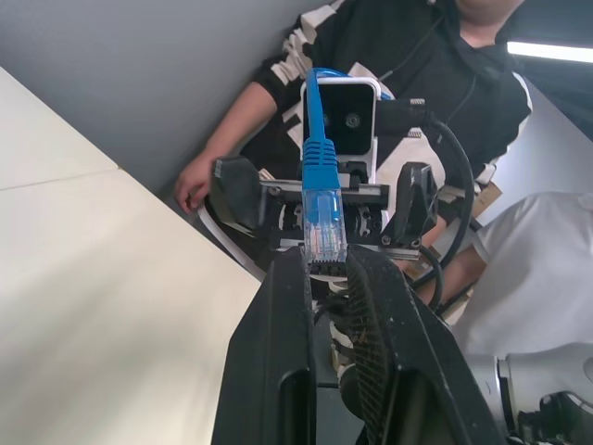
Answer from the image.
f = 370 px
Using depth, how far is point x=535, y=423 from point x=373, y=330? [cm] Digits only.
25.9
Would you say point x=458, y=48 is behind point x=189, y=369, depth-wise, from the camera's view?
Yes.
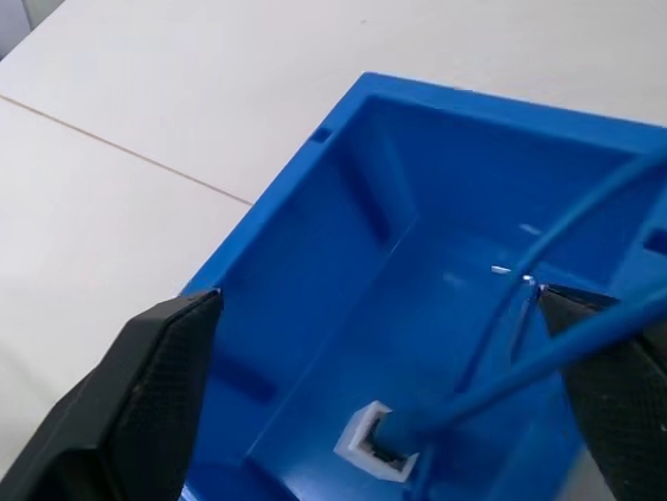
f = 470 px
Using depth, how far is point x=274, y=499 from point x=485, y=110? [cm] Digits only.
16.8
Would you say point x=485, y=110 is behind point x=127, y=169, depth-wise, from the camera's view?
No.
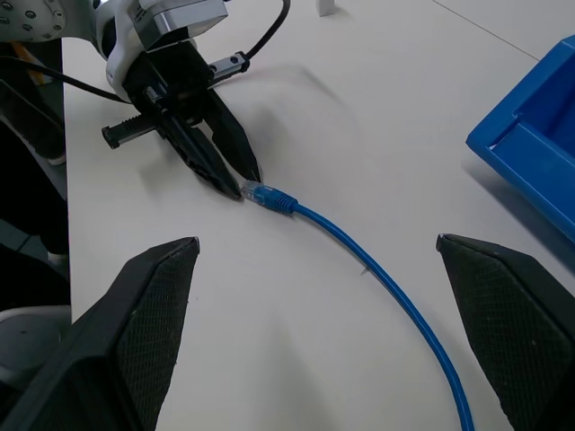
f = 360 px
Using depth, how far is point x=387, y=404 from point x=133, y=30? [cm] Digits only.
23.5
Would you say point x=352, y=413 is behind point x=133, y=30, depth-wise, from the camera's view?
No.
